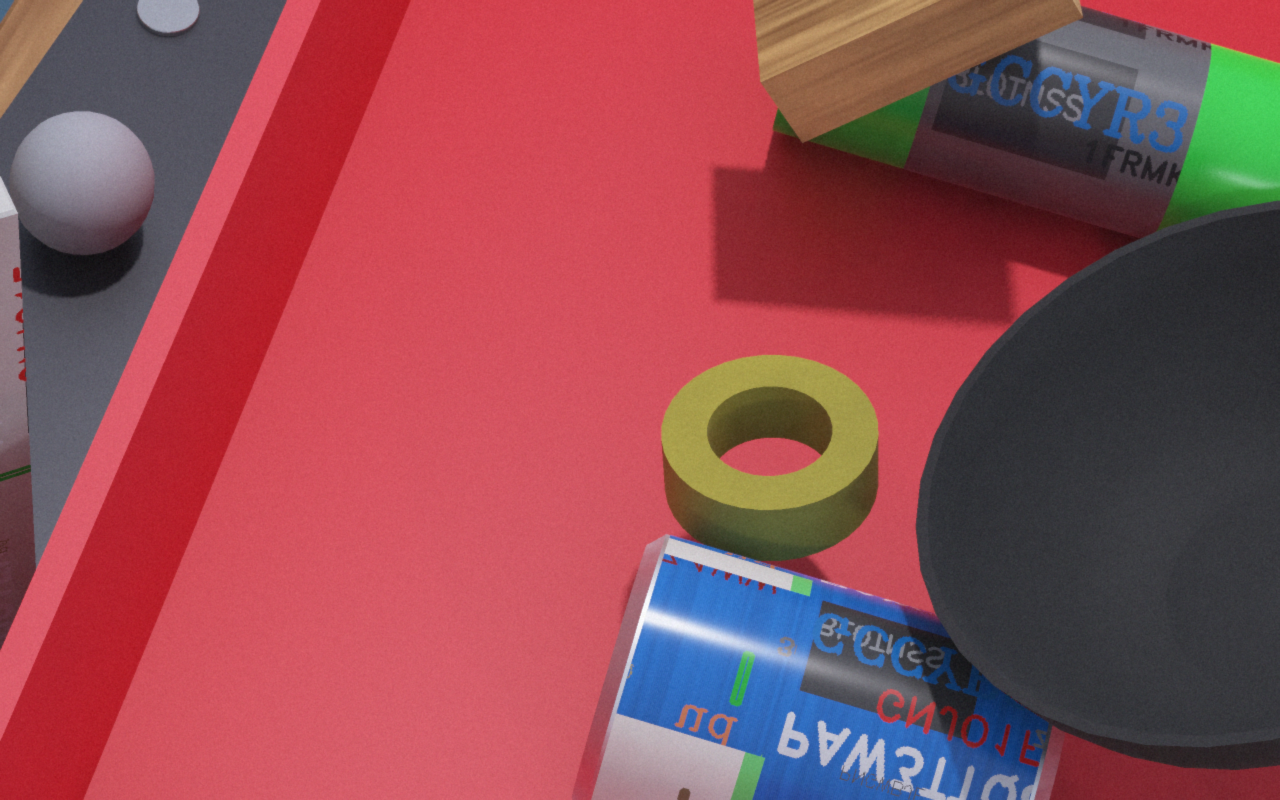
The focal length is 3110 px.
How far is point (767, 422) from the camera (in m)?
0.81
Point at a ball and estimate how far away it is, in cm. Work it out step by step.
Location: (82, 183)
Opposite edges: (81, 111), (81, 254)
Size in pixels = 254 - 111 = 143 px
True size ≈ 3.9 cm
Distance from the camera = focal length * true size / size in pixels = 3110 * 3.9 / 143 = 84.8 cm
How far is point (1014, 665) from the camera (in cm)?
74.3
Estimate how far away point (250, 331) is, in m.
0.82
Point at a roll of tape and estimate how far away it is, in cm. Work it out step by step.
Location: (778, 502)
Opposite edges: (663, 458), (877, 458)
Size in pixels = 877 - 663 = 214 px
True size ≈ 5.4 cm
Distance from the camera = focal length * true size / size in pixels = 3110 * 5.4 / 214 = 78.5 cm
